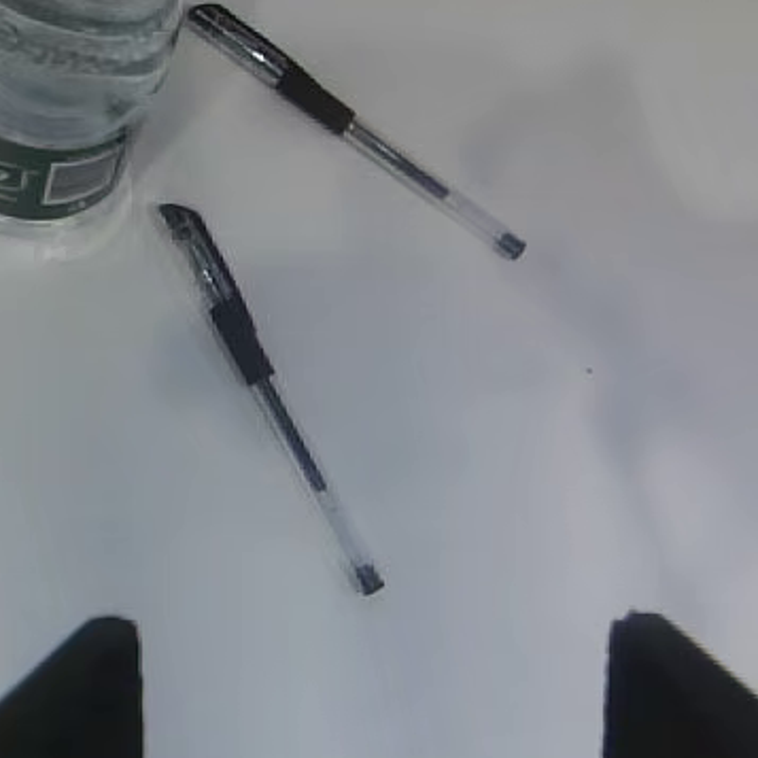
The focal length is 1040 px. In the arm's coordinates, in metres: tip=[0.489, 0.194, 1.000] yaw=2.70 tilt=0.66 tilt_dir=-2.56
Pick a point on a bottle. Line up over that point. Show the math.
Bottle: pixel (41, 69)
Where the gripper would land: (97, 638)
Offset right in the picture ≈ -0.034 m
Offset up in the picture ≈ 0.130 m
Picture right, in the arm's axes = (cos(yaw), sin(yaw)) = (cos(2.70), sin(2.70)) = (-0.904, 0.427)
Picture up, in the arm's axes = (-sin(yaw), cos(yaw)) = (-0.427, -0.904)
Move = offset right × picture right + offset up × picture up = -0.034 × (-0.904, 0.427) + 0.130 × (-0.427, -0.904) = (-0.025, -0.132) m
Goal = tip + move = (0.489, 0.194) + (-0.025, -0.132) = (0.464, 0.062) m
Distance to move = √((-0.025)² + (-0.132)²) = 0.134 m
Lined up before the move (within 0.02 m)? 0.134 ≥ 0.02, so no
